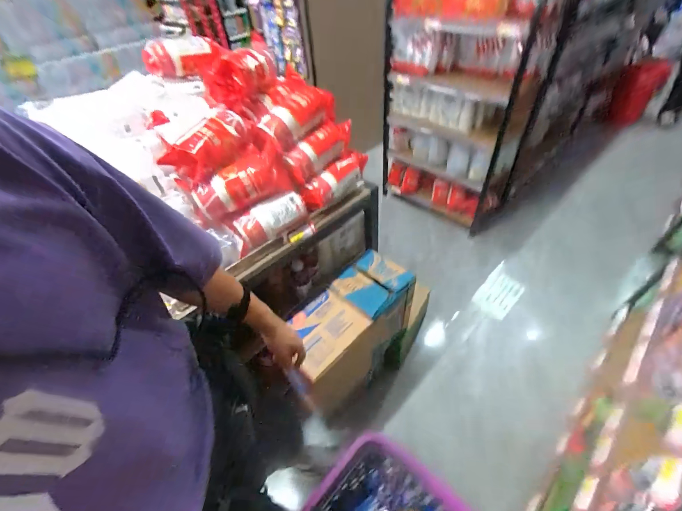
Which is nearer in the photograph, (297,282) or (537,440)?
(297,282)

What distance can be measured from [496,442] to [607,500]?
2.207 ft

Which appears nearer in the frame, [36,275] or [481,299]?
[36,275]

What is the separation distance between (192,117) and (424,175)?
162.1 cm

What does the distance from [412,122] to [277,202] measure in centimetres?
153.0

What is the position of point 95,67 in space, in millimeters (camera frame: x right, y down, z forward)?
(-1590, -1216, 1988)

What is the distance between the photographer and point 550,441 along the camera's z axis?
3.977ft

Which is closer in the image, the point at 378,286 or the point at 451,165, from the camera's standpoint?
the point at 378,286

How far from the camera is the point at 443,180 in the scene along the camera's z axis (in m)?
2.116

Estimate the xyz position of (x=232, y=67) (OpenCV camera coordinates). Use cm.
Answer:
(-31.3, -54.4, 88.6)

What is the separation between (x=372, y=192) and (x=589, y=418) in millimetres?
1190

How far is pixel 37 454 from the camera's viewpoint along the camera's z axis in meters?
0.192

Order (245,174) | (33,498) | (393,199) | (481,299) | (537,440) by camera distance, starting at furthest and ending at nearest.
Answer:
(393,199) > (481,299) > (537,440) > (245,174) > (33,498)

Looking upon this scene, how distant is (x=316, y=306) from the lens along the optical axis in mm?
1062

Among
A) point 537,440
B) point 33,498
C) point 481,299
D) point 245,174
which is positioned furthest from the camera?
point 481,299

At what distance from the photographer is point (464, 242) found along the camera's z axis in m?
2.257

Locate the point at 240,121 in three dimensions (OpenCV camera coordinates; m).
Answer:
(-0.295, -0.394, 0.902)

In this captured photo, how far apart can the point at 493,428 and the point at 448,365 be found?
367 millimetres

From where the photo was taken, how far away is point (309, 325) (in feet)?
3.383

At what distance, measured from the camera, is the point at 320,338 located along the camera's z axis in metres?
0.986

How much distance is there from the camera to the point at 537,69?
4.973 feet

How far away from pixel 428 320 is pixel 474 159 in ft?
3.348

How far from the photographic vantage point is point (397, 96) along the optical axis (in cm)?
205.4
